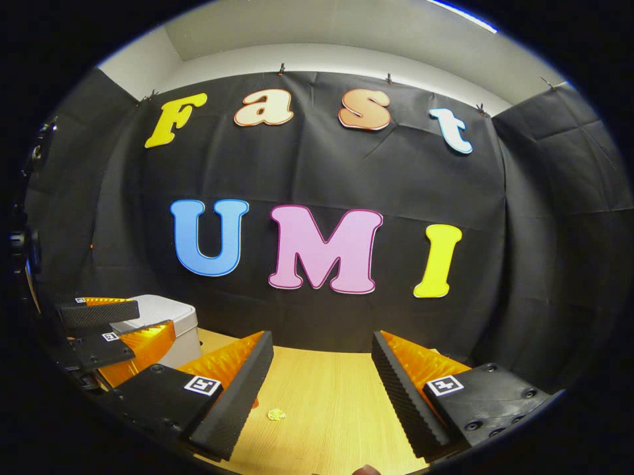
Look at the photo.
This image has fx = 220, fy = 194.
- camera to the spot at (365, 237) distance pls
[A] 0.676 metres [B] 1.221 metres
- A
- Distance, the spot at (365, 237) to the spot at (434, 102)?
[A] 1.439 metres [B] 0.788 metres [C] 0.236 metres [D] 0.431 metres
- B
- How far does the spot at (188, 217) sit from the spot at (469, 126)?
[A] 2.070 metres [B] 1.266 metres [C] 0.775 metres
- B
